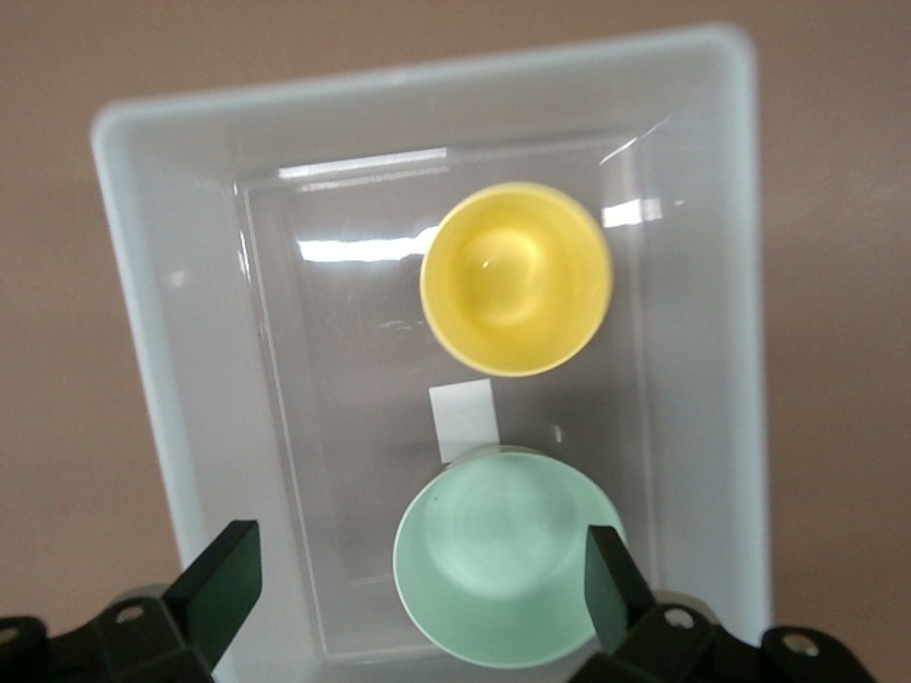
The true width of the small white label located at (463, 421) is 0.036 m.
